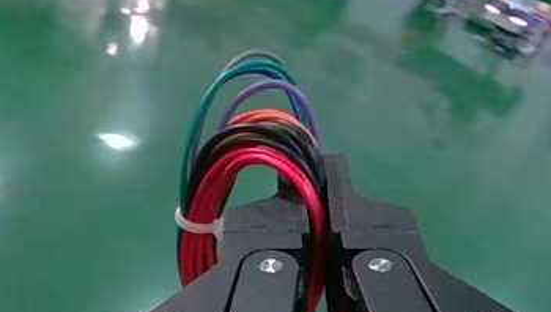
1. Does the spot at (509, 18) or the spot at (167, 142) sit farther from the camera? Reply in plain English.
I think the spot at (509, 18).
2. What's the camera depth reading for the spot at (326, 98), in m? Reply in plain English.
3.59 meters.
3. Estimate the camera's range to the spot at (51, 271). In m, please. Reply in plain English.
Roughly 1.76 meters.
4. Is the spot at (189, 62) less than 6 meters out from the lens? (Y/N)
Y
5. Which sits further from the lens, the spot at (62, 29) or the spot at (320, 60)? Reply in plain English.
the spot at (320, 60)
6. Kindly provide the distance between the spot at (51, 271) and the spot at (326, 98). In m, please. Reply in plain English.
About 2.10 meters.
